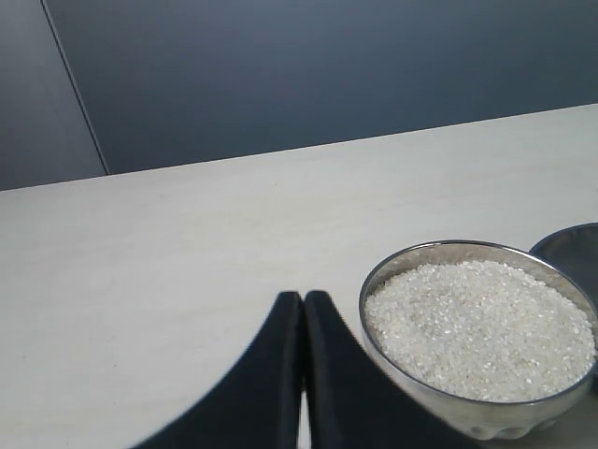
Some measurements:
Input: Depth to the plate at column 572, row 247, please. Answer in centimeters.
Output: 40.2
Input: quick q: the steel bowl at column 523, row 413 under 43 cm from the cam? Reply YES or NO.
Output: YES.
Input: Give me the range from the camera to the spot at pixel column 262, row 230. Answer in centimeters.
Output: 50.5
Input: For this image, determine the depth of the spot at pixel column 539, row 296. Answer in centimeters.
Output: 29.8
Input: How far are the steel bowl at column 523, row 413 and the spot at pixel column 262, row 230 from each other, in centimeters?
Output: 32.4
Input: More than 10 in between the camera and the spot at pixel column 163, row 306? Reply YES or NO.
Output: YES.
